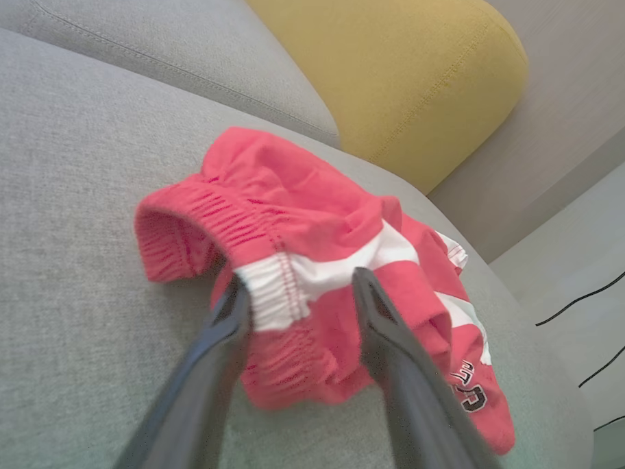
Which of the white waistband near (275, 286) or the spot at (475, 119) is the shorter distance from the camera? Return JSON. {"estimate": "white waistband near (275, 286)"}
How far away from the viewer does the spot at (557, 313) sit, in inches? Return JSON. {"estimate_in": 35.7}
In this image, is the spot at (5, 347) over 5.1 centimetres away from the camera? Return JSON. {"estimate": true}
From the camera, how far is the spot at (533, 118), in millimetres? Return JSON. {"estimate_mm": 797}
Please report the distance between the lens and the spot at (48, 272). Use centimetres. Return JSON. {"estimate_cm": 11.7}
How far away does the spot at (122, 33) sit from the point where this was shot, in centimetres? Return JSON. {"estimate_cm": 40.2}
